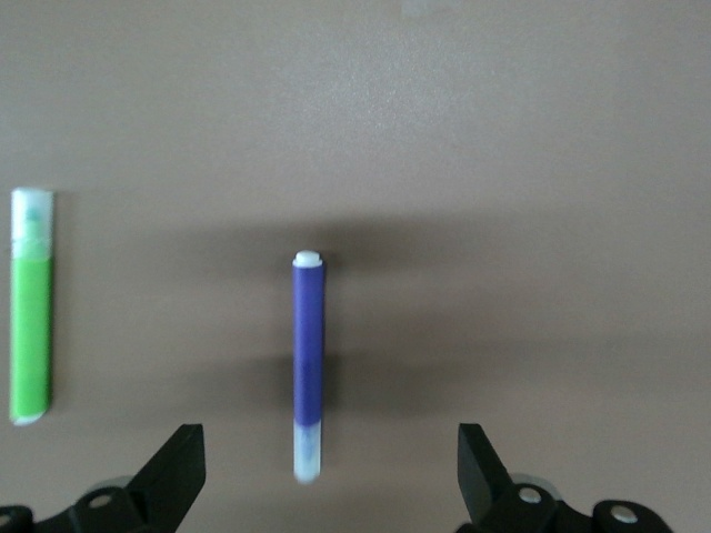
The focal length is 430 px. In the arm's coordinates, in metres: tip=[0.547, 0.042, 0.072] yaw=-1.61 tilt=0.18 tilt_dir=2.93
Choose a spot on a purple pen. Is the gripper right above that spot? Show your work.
Purple pen: pixel (308, 368)
Spot straight below the gripper: (344, 348)
Offset right in the picture ≈ -0.020 m
Offset up in the picture ≈ -0.008 m
Picture right, in the arm's axes = (cos(yaw), sin(yaw)) = (cos(-1.61), sin(-1.61)) = (-0.039, -0.999)
Picture up, in the arm's axes = (-sin(yaw), cos(yaw)) = (0.999, -0.039)
Move = offset right × picture right + offset up × picture up = -0.020 × (-0.039, -0.999) + (-0.008) × (0.999, -0.039) = (-0.007, 0.020) m
New position = tip + move = (0.547, 0.042) + (-0.007, 0.020) = (0.540, 0.062) m
Length of the move = √((-0.007)² + 0.020²) = 0.021 m
Lined up (within 0.02 m)? 0.021 ≥ 0.02, so no
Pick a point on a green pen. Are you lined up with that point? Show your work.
Green pen: pixel (32, 305)
Spot straight below the gripper: (344, 348)
Offset right in the picture ≈ -0.165 m
Offset up in the picture ≈ 0.029 m
Picture right, in the arm's axes = (cos(yaw), sin(yaw)) = (cos(-1.61), sin(-1.61)) = (-0.039, -0.999)
Picture up, in the arm's axes = (-sin(yaw), cos(yaw)) = (0.999, -0.039)
Move = offset right × picture right + offset up × picture up = -0.165 × (-0.039, -0.999) + 0.029 × (0.999, -0.039) = (0.035, 0.164) m
New position = tip + move = (0.547, 0.042) + (0.035, 0.164) = (0.582, 0.206) m
Length of the move = √(0.035² + 0.164²) = 0.168 m
Lined up (within 0.02 m)? 0.168 ≥ 0.02, so no
